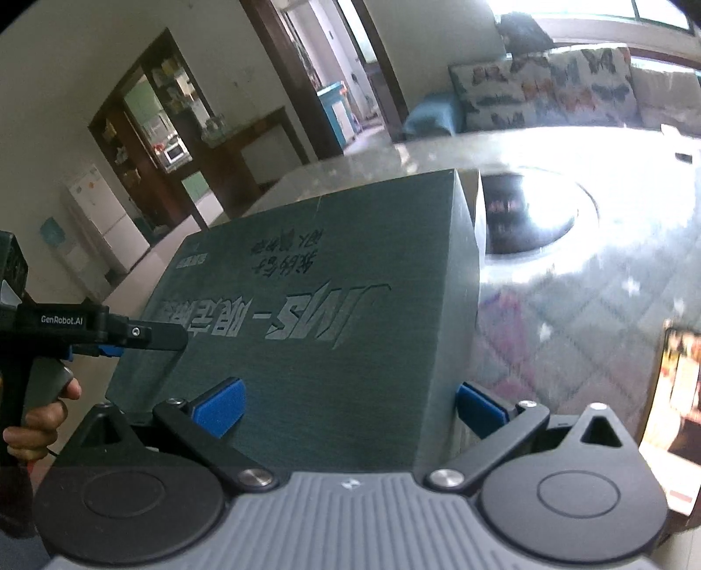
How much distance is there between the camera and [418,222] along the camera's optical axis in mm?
149

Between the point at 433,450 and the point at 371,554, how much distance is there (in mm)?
71

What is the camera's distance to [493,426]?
0.095 m

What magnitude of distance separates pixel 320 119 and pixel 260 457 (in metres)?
2.804

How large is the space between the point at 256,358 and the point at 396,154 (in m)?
0.686

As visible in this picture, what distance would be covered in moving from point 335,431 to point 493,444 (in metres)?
0.057

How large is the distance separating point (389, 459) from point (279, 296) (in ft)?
0.324

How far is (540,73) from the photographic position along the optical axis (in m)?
1.234

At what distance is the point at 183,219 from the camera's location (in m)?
3.818

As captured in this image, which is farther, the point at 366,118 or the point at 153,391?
the point at 366,118

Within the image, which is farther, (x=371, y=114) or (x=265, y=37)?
(x=371, y=114)

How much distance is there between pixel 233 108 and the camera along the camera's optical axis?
7.736ft

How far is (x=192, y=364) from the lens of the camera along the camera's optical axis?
0.166m

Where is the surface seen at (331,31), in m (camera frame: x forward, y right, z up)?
(3.093, -0.256, 3.501)

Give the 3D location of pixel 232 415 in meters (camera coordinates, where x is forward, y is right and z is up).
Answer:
(0.117, -0.047, -0.044)

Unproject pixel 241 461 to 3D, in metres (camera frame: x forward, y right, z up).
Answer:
(0.062, -0.024, -0.034)

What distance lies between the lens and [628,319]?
226mm

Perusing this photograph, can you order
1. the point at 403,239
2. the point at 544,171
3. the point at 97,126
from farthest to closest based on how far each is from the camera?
the point at 97,126 > the point at 544,171 > the point at 403,239

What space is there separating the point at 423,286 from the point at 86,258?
4.618 m

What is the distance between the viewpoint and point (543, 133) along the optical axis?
555 millimetres

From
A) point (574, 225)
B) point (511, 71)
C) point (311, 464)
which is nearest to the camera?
point (311, 464)

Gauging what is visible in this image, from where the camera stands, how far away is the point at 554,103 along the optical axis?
1.276 metres
